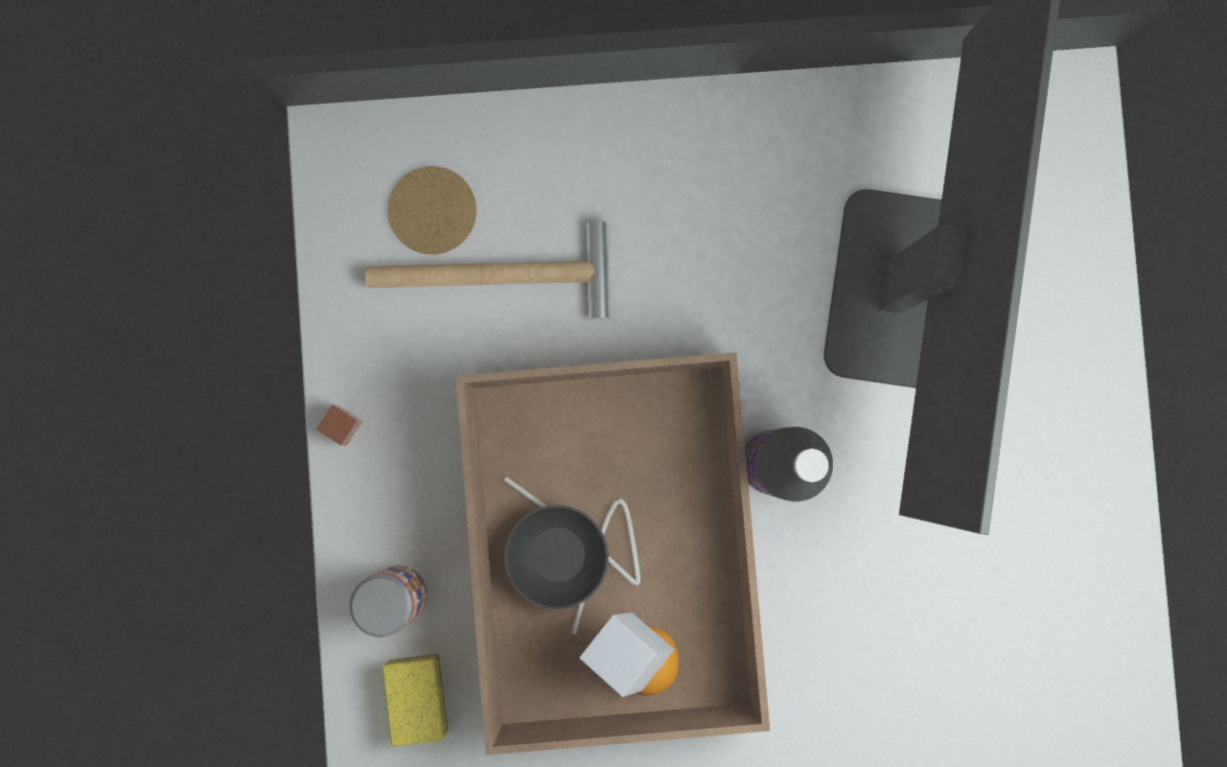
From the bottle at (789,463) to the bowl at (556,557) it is 0.36 m.
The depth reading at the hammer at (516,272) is 1.53 m.
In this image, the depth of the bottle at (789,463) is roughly 1.29 m.
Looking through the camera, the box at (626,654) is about 1.38 m away.
